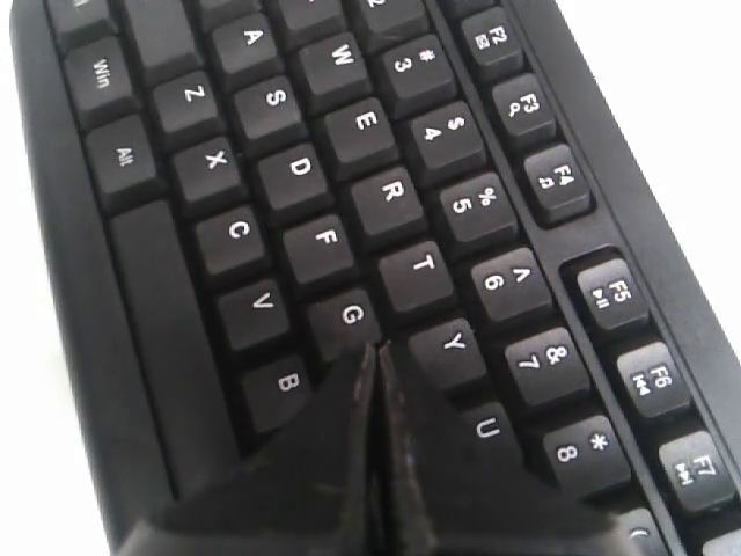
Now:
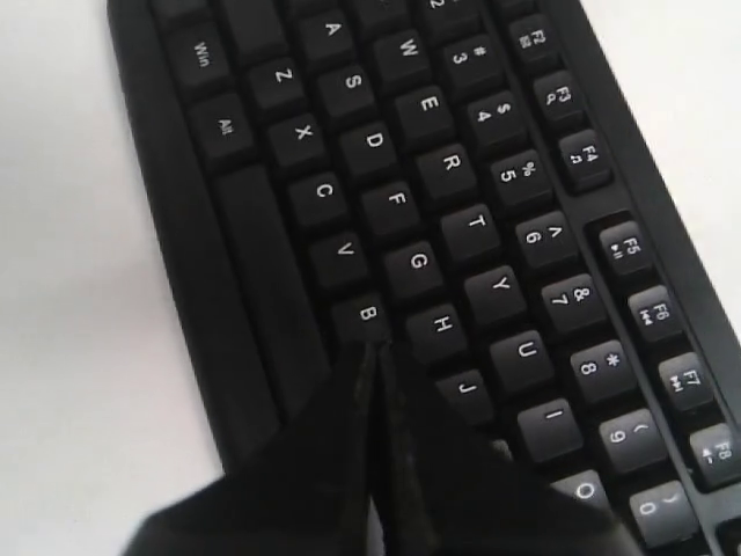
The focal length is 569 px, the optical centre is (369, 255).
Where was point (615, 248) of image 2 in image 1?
[598, 294]
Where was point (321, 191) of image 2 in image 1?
[234, 231]
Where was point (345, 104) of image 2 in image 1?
[266, 125]
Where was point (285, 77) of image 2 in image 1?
[196, 95]
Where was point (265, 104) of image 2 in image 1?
[172, 128]
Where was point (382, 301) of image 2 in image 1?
[306, 367]
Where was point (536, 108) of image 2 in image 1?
[497, 121]
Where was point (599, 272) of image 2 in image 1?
[579, 325]
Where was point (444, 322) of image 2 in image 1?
hidden
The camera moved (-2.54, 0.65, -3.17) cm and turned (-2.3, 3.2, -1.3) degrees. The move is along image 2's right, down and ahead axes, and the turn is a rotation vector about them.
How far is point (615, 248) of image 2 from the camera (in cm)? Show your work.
Same point in image 1: (598, 294)
Lens distortion: small
Without the rotation = (598, 294) rotated by (2.3, -3.2, 1.3) degrees = (561, 275)
Shift in x = 561 - 615 = -54 px
Pixels from centre = 561 - 369 = 192 px
Depth = (focal length * move right - pixels from centre * move ahead) / shift = (569 * (-2.54) - 192 * (-3.17)) / (-54) = (-1445.26 - (-608.64)) / (-54) = -836.62 / (-54) = 15.5 cm
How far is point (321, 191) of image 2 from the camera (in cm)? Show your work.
Same point in image 1: (234, 231)
Lens distortion: small
Without the rotation = (234, 231) rotated by (2.3, -3.2, 1.3) degrees = (200, 204)
Shift in x = 200 - 321 = -121 px
Pixels from centre = 200 - 369 = -169 px
Depth = (focal length * move right - pixels from centre * move ahead) / shift = (569 * (-2.54) - (-169) * (-3.17)) / (-121) = (-1445.26 - 535.73) / (-121) = -1980.99 / (-121) = 16.4 cm
